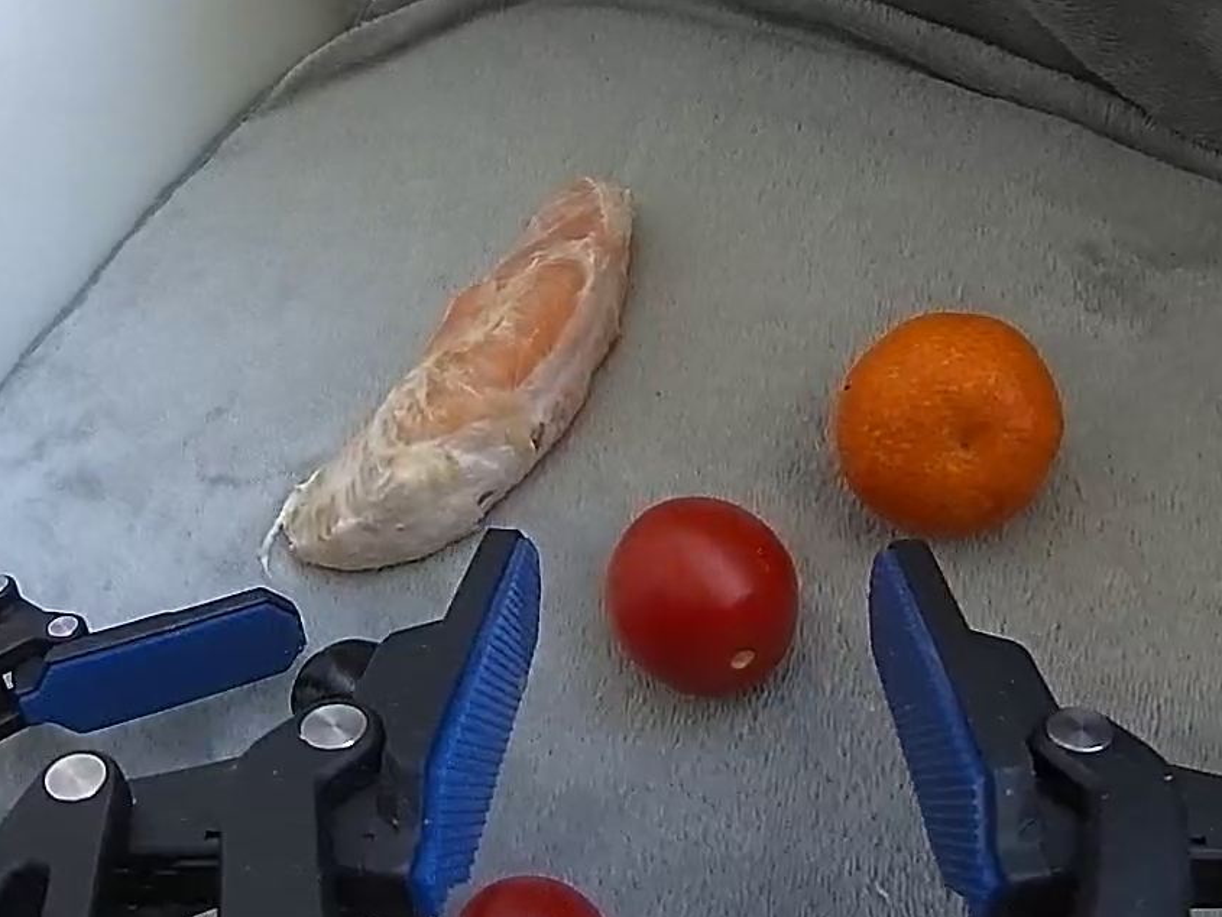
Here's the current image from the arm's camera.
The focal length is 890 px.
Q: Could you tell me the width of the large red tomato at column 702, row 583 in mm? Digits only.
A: 30
